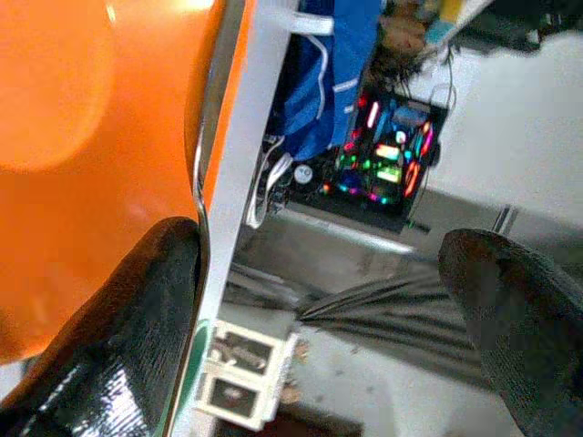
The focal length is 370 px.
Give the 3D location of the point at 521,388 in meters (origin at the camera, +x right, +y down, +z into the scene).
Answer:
(0.044, 0.033, 0.070)

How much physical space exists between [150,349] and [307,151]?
65.3 cm

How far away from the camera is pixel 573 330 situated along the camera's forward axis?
0.059m

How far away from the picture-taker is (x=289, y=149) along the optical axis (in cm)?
69.9

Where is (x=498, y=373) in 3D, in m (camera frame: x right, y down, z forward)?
(0.043, 0.033, 0.075)

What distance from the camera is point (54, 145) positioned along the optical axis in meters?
0.157

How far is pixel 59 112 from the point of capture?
0.506 feet

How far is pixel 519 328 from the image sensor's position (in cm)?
7.0

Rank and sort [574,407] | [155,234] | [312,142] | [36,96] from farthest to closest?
[312,142]
[36,96]
[155,234]
[574,407]

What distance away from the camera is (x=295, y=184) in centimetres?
94.5

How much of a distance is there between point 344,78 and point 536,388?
0.596m

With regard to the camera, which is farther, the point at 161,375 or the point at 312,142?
the point at 312,142

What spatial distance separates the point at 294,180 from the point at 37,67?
80.8cm

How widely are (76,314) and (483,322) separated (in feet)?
0.267

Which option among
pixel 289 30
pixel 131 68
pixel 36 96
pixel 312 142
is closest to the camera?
pixel 36 96

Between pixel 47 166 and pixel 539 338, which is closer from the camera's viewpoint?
pixel 539 338

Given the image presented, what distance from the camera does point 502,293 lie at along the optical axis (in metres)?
0.075

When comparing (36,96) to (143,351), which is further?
(36,96)

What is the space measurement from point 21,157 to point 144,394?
0.405ft

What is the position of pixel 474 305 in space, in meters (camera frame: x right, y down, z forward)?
(0.043, 0.021, 0.085)

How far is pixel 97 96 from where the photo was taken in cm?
17.2

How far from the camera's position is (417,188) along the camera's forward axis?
3.676 feet

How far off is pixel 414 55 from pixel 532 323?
1092 mm
